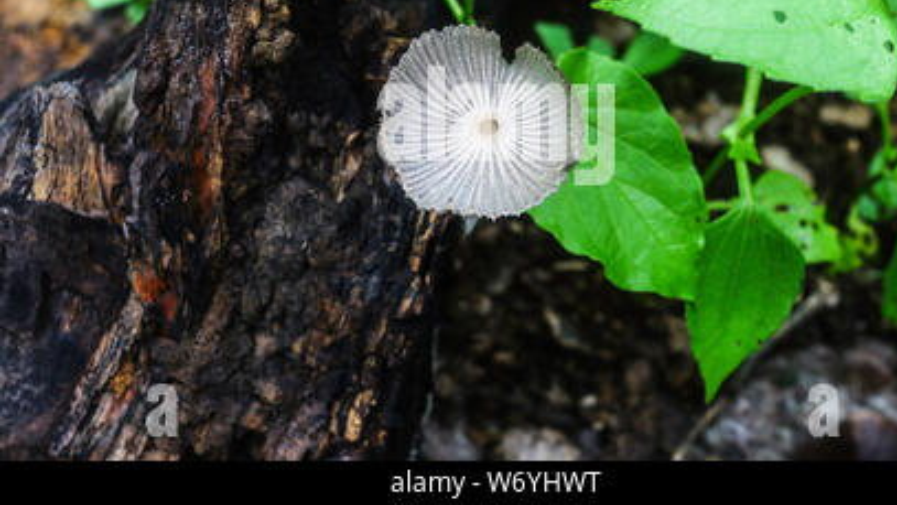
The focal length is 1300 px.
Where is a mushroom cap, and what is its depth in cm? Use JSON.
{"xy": [477, 124], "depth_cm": 18.9}
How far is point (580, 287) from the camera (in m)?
0.254
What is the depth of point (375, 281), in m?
0.194
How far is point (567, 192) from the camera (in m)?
0.187
